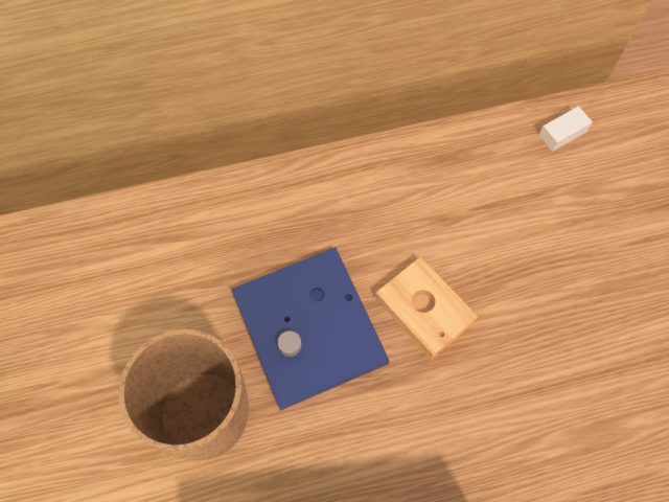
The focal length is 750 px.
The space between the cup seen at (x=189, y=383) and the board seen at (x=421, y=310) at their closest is 127 millimetres.
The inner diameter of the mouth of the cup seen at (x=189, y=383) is 73 millimetres.
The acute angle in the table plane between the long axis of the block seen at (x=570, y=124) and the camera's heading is 59 degrees.
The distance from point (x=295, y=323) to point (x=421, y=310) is 102 millimetres.
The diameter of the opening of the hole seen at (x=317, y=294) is 12 millimetres.
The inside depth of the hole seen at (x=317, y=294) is 4 millimetres.
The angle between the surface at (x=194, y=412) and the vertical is 90 degrees.
